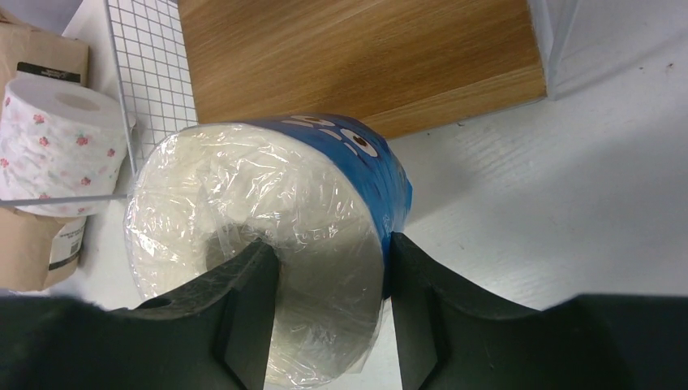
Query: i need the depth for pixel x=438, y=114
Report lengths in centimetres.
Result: roughly 23.4 cm
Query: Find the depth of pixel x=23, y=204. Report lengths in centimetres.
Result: roughly 35.0 cm
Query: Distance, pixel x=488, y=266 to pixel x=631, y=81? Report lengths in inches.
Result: roughly 5.3 in
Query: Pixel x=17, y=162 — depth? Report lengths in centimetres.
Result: roughly 34.1 cm
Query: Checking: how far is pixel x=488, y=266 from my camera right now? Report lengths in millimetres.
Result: roughly 237 mm
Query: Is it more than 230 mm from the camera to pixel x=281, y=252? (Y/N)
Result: N
